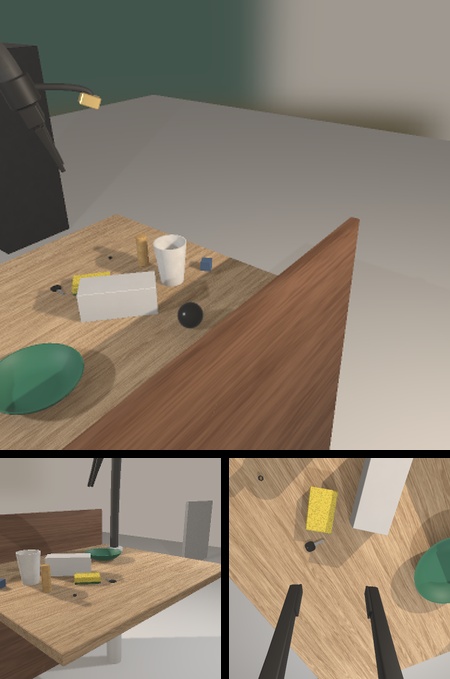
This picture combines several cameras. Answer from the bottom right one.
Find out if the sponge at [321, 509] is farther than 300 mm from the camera Yes.
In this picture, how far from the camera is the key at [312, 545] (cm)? Depth: 45.5 cm.
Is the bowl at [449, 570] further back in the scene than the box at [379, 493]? Yes.
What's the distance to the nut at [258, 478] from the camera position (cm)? It's 39.3 cm away.
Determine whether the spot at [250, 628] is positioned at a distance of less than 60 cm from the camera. No.
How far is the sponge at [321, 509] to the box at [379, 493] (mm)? It's about 124 mm.
